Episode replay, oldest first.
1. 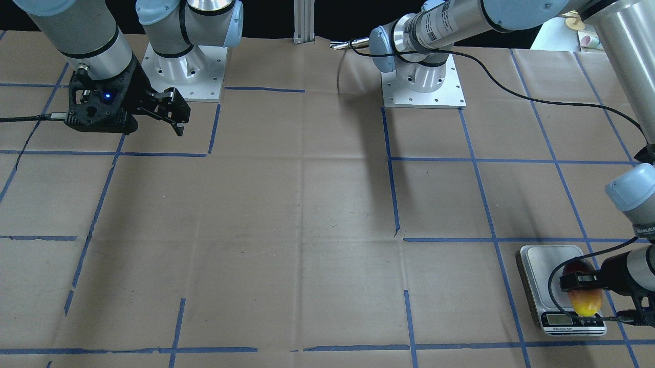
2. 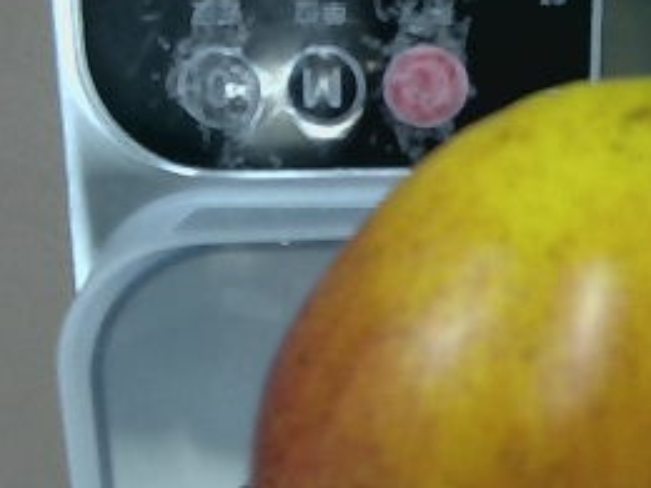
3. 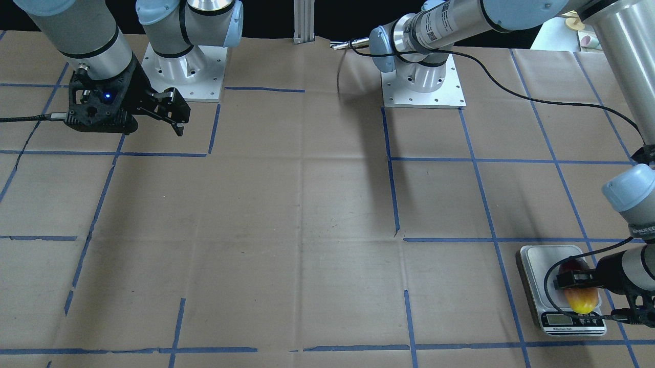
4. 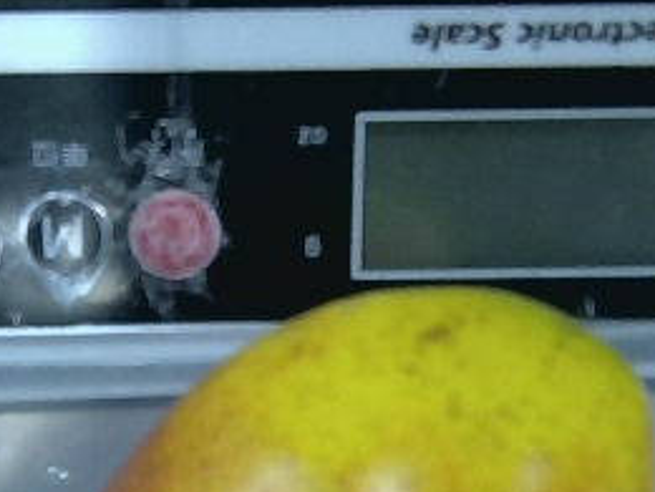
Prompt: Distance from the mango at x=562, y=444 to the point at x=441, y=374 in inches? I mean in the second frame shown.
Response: 0.5 inches.

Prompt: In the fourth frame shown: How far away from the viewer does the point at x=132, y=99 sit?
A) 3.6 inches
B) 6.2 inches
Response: B

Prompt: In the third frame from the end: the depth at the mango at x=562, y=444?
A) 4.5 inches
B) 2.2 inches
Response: A

